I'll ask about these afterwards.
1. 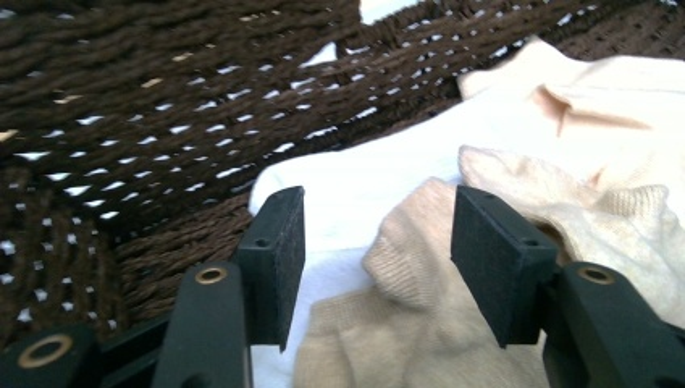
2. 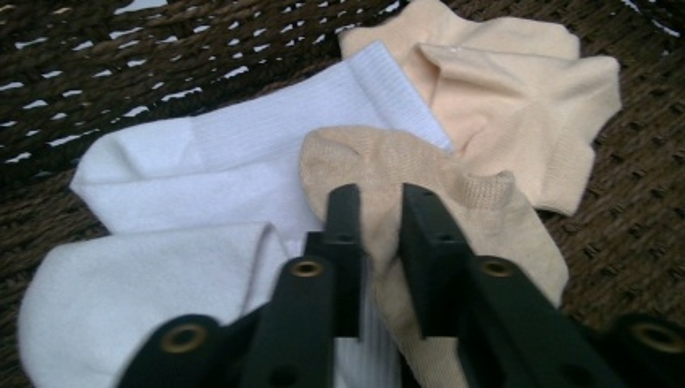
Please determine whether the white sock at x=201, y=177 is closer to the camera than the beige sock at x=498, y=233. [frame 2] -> No.
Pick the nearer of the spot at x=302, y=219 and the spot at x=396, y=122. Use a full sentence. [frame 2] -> Of the spot at x=302, y=219 and the spot at x=396, y=122, the one in front from the camera's view is the spot at x=302, y=219.
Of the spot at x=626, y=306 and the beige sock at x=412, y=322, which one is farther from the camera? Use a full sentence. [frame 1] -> Of the beige sock at x=412, y=322 and the spot at x=626, y=306, the more remote from the camera is the beige sock at x=412, y=322.
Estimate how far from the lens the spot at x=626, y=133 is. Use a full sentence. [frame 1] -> Seen from the camera, the spot at x=626, y=133 lies at a depth of 166 mm.
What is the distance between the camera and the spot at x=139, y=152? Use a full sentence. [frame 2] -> The range from the camera to the spot at x=139, y=152 is 150 mm.
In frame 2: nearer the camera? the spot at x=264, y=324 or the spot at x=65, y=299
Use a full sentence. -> Between the spot at x=264, y=324 and the spot at x=65, y=299, the one that comes first in depth is the spot at x=264, y=324.
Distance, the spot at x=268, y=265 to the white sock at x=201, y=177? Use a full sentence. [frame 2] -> The real-world distance between the spot at x=268, y=265 and the white sock at x=201, y=177 is approximately 50 mm.
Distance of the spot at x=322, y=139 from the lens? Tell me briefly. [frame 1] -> The spot at x=322, y=139 sits 196 mm from the camera.
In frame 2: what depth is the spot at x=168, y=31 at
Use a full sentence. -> The range from the camera to the spot at x=168, y=31 is 138 mm.
